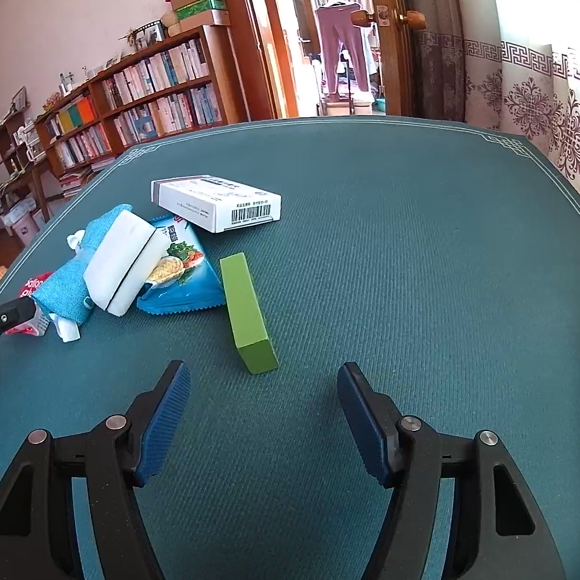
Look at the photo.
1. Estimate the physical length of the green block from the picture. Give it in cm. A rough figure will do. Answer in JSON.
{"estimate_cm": 6}
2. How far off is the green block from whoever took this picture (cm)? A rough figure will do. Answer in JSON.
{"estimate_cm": 13}
